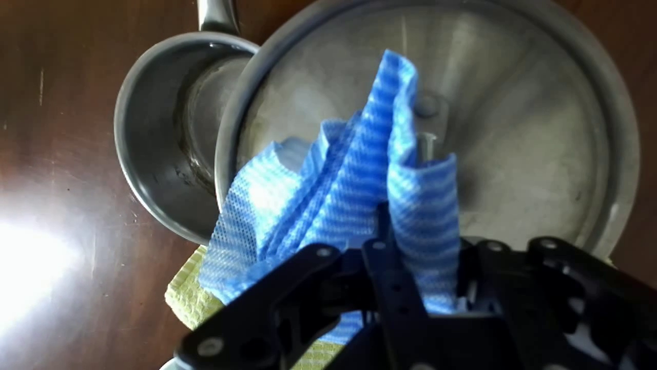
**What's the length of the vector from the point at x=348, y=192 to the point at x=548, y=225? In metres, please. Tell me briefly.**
Best guess: 0.109 m.

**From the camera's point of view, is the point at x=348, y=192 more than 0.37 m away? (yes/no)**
No.

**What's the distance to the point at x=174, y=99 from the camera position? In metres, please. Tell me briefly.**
I'd say 0.325 m.

